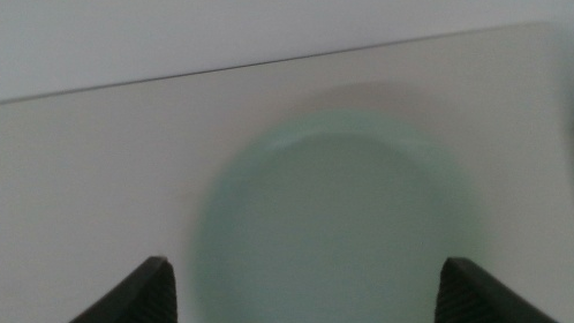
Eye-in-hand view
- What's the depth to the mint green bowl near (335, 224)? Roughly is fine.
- About 360 millimeters
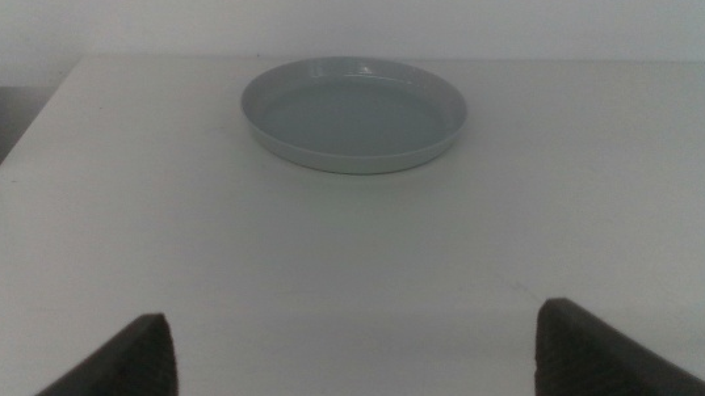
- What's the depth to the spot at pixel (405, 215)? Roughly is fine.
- About 403 millimeters
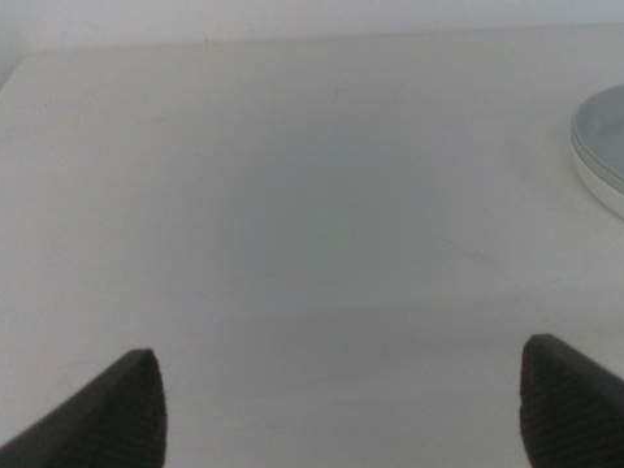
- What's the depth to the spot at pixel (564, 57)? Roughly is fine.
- About 569 millimeters
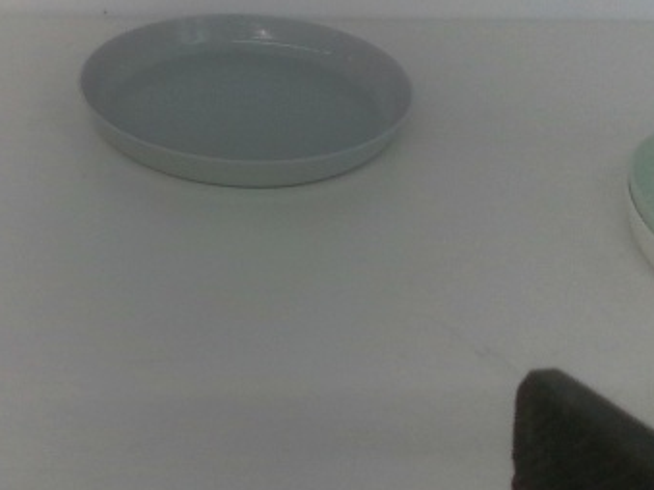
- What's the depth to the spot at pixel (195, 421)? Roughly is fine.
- About 313 millimeters
